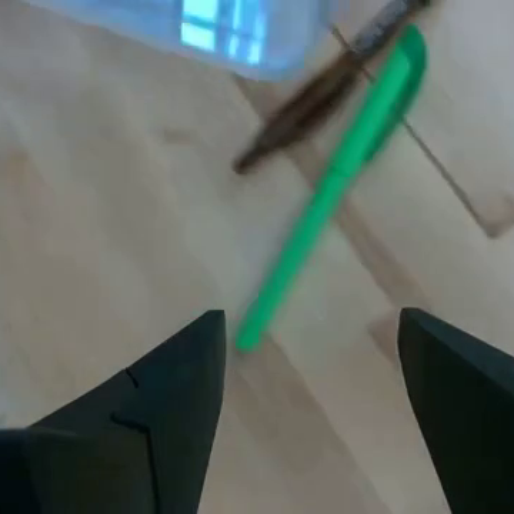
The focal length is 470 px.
the green pen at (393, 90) left or right of hand ... Right
vertical TCP jog to the green pen in wrist frame ... Up by 2.1 inches
forward gap from the fingertips along the gripper's axis to the green pen ... 3.5 inches
